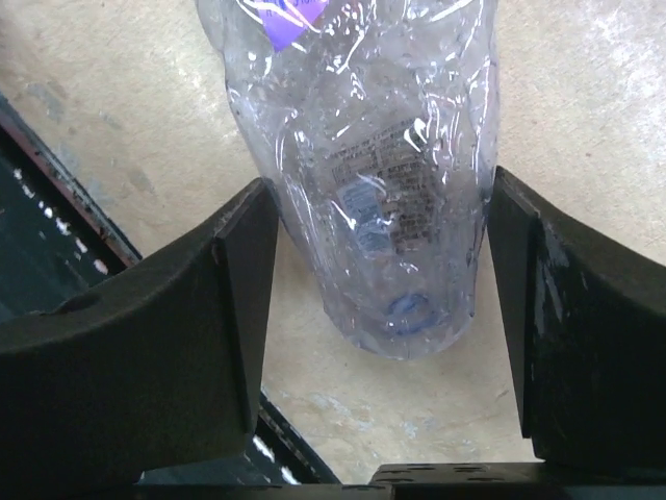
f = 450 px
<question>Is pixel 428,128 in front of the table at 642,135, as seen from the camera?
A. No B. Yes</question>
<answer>B.</answer>
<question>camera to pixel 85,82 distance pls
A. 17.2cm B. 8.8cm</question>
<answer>A.</answer>
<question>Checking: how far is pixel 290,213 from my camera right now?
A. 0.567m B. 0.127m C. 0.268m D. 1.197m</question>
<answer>B.</answer>
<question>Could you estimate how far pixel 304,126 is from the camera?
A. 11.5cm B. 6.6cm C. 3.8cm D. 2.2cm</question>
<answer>A.</answer>
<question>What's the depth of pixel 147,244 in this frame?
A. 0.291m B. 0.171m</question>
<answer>B.</answer>
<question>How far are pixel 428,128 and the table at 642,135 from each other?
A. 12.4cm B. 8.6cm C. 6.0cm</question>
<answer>B.</answer>
